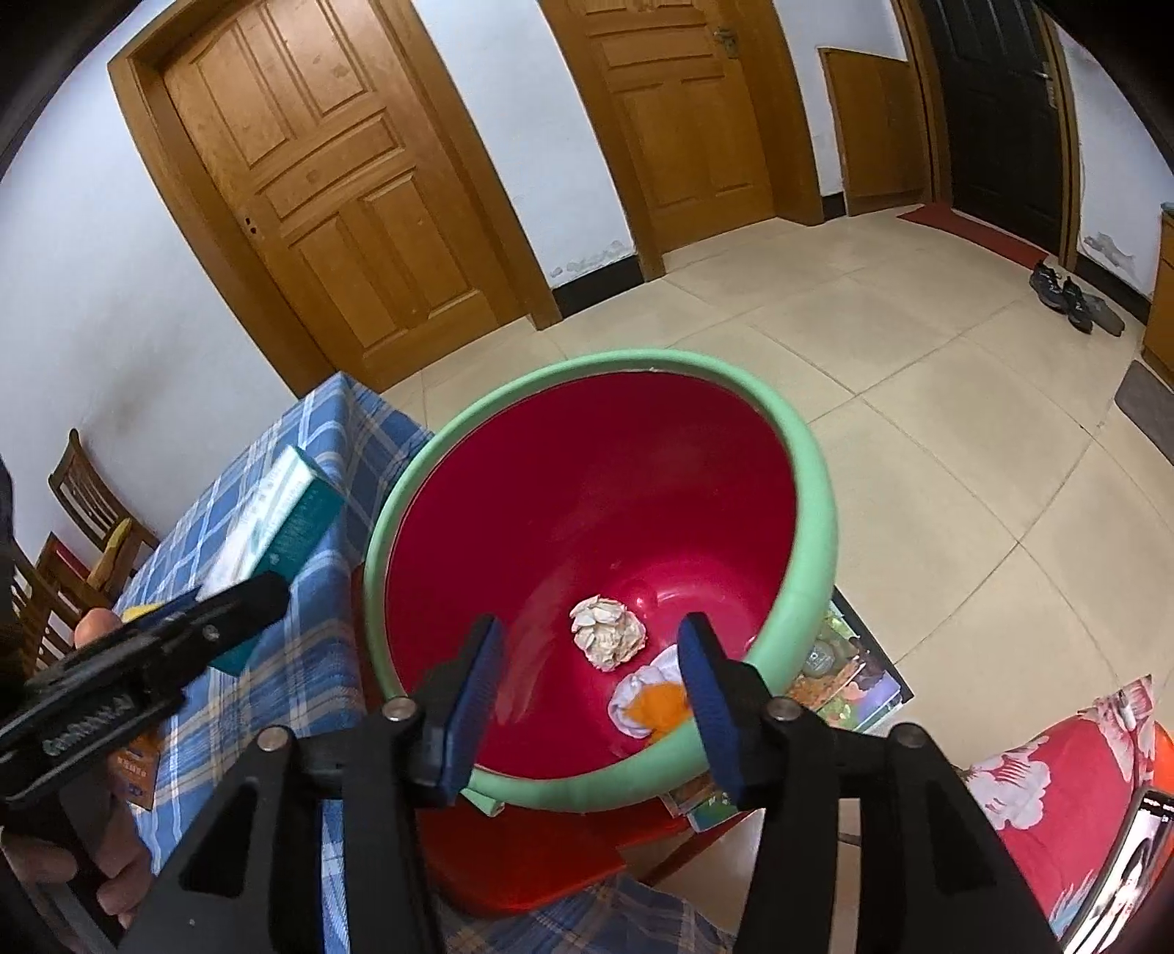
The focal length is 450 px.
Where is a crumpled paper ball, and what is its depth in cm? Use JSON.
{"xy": [608, 630], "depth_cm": 38.4}
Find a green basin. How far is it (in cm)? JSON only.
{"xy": [807, 470], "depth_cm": 14.8}
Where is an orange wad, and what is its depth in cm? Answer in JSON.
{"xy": [660, 704], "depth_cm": 30.9}
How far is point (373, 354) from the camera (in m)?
1.56
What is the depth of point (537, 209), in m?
1.23
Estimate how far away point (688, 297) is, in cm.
137.7
